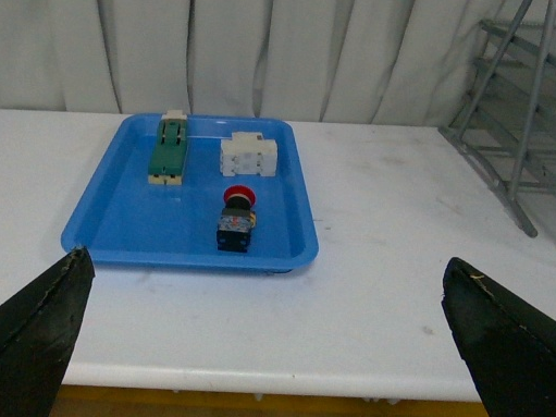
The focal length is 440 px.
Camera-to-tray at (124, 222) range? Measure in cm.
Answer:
around 51.2 cm
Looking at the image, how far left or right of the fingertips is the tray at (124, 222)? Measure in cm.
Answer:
12.2 cm left
